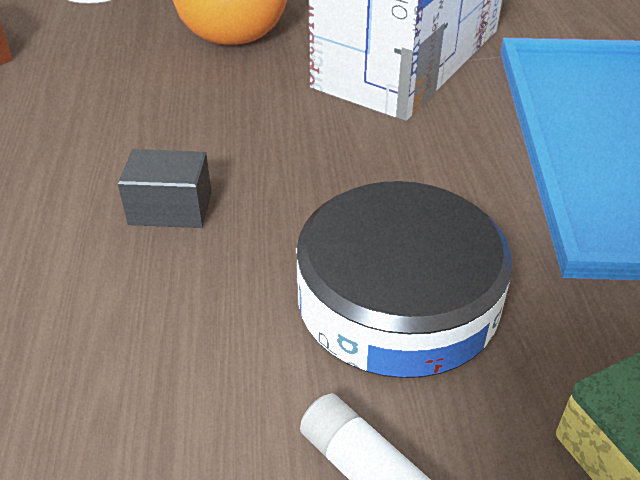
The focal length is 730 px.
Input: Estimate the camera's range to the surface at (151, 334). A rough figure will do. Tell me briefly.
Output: 30 centimeters.
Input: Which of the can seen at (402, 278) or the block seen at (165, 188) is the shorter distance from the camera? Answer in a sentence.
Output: The can is in front.
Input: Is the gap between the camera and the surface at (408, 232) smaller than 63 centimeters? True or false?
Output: true
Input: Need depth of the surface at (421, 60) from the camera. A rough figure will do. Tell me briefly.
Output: Depth: 39 centimeters.
